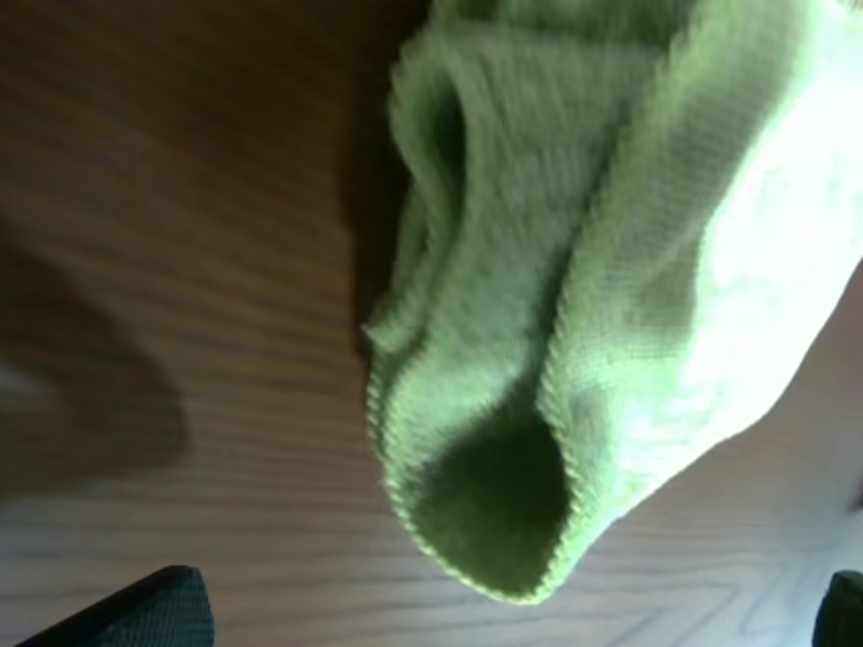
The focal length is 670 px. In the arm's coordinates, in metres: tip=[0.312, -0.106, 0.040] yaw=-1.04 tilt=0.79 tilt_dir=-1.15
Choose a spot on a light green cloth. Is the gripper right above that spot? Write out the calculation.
Light green cloth: at (662, 150)
Where the gripper would land: (402, 522)
Error right in the picture ~ 0.029 m
Error up in the picture ~ 0.058 m
Picture right, in the arm's axes = (cos(yaw), sin(yaw)) = (cos(-1.04), sin(-1.04)) = (0.506, -0.862)
Picture up, in the arm's axes = (-sin(yaw), cos(yaw)) = (0.862, 0.506)
Move = error right * picture right + error up * picture up = 0.029 * (0.506, -0.862) + 0.058 * (0.862, 0.506) = (0.065, 0.004) m
New position = tip + move = (0.312, -0.106) + (0.065, 0.004) = (0.377, -0.102) m
Distance to move = sqrt(0.065**2 + 0.004**2) = 0.065 m
Lined up (within 0.02 m)? 0.065 >= 0.02, so no
